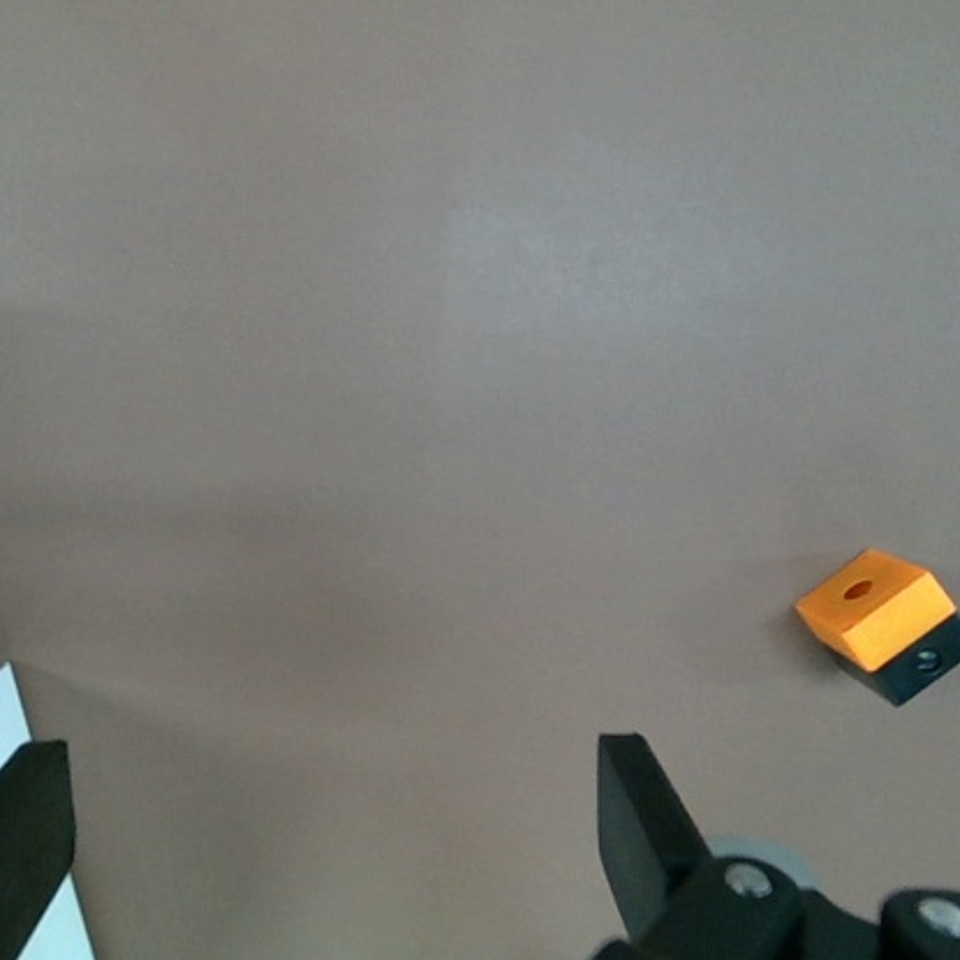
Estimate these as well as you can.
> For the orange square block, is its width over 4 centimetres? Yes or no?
yes
